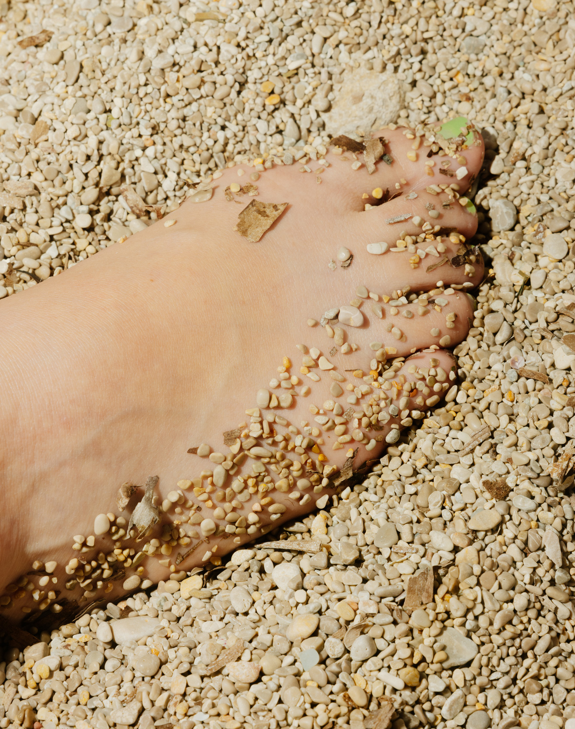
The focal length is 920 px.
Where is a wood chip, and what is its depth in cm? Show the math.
Location: (145, 510)
Endpoints: (137, 541), (154, 476)
Size in pixels = sqrt((154 - 137)^2 + (541 - 476)^2) = 67 px
True size: about 1.8 cm
Depth = focal length * true size / size in pixels = 920 * 1.8 / 67 = 24.7 cm
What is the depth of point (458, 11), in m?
0.309
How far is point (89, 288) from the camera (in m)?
0.257
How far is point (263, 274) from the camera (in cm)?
26.6
